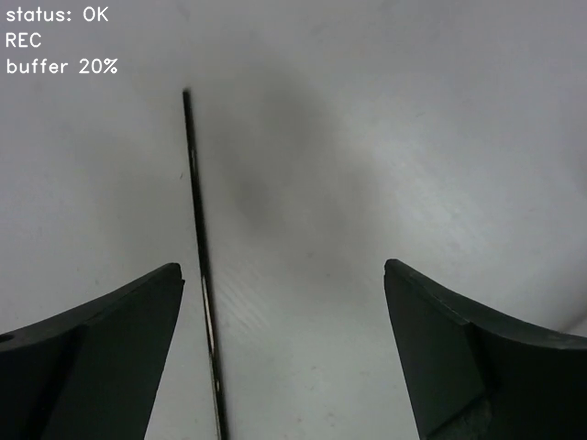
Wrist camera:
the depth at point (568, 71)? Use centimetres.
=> 16.5 centimeters
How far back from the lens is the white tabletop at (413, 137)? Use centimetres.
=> 17.8 centimeters
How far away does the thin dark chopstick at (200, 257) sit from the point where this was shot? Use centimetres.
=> 20.1 centimeters
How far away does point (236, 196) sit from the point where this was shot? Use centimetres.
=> 19.2 centimeters
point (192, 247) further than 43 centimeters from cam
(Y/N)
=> N
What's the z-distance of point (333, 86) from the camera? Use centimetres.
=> 17.5 centimeters
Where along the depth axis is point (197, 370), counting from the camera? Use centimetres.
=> 22.0 centimeters
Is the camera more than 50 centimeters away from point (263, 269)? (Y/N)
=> N
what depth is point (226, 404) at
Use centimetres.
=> 22.4 centimeters
